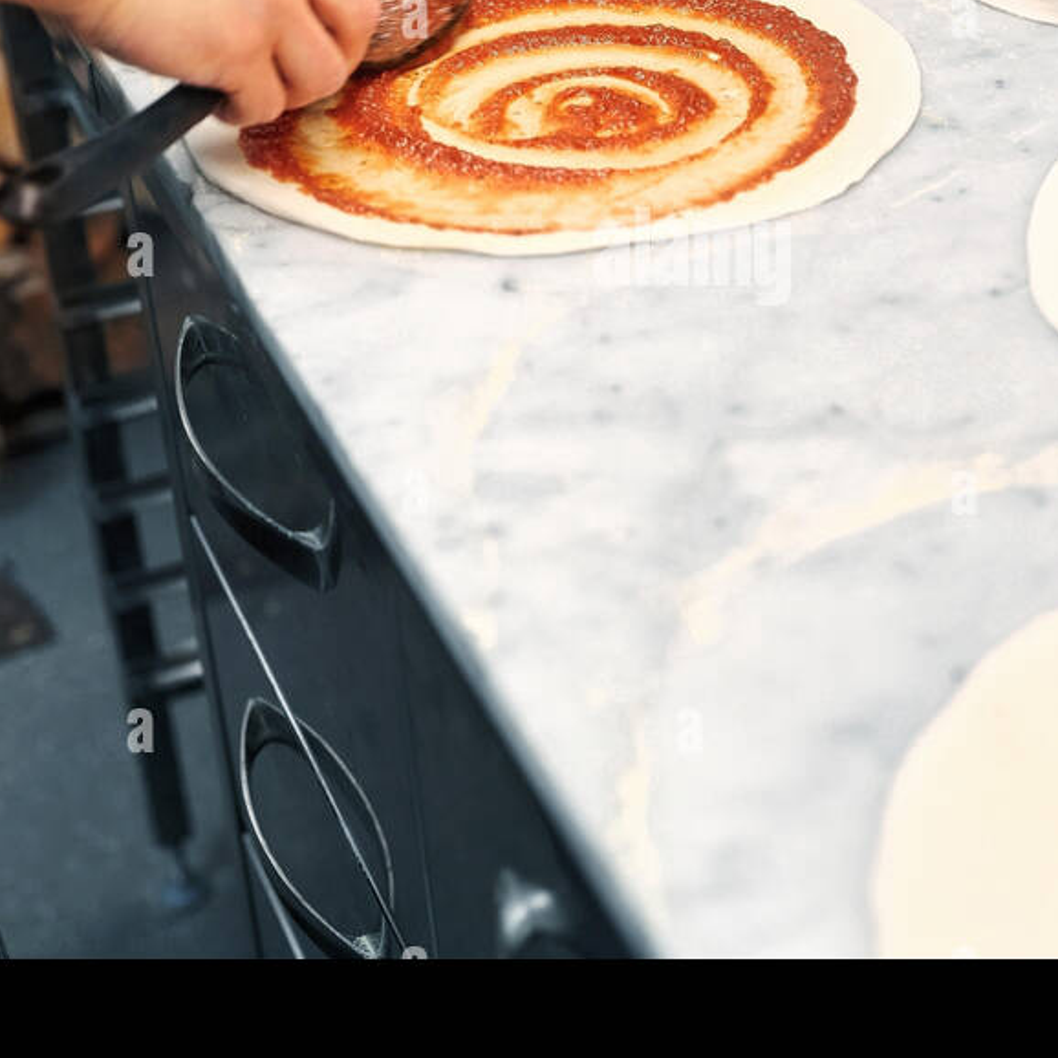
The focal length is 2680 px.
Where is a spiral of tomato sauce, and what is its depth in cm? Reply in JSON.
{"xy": [573, 108], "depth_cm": 113.2}
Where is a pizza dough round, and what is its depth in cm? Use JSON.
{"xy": [617, 97], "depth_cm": 114.1}
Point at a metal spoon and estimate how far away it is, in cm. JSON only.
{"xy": [138, 140], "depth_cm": 102.0}
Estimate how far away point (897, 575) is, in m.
0.890
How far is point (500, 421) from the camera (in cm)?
95.7
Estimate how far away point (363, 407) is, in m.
0.966
